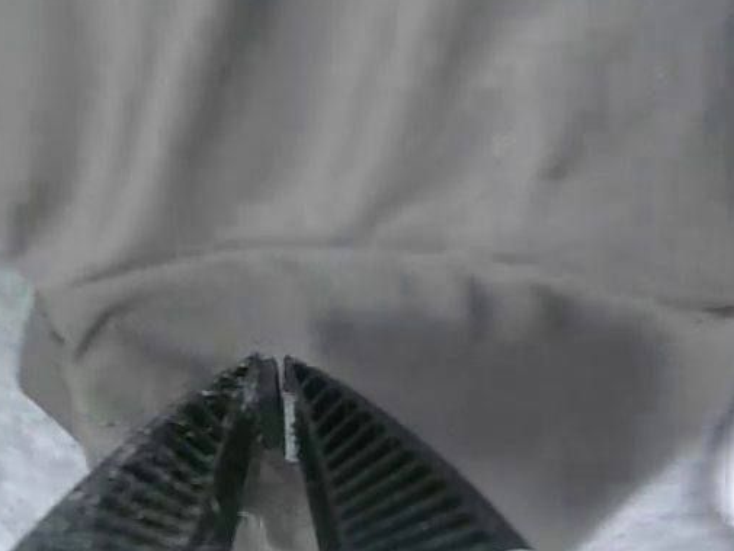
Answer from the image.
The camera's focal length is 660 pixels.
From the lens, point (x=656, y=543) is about 16.2 centimeters away.
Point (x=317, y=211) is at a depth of 13.3 centimeters.
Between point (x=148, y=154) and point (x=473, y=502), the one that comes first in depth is point (x=473, y=502).
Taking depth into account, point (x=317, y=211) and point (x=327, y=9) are 3.8 centimeters apart.
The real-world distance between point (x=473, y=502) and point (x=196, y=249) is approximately 7.4 centimeters.
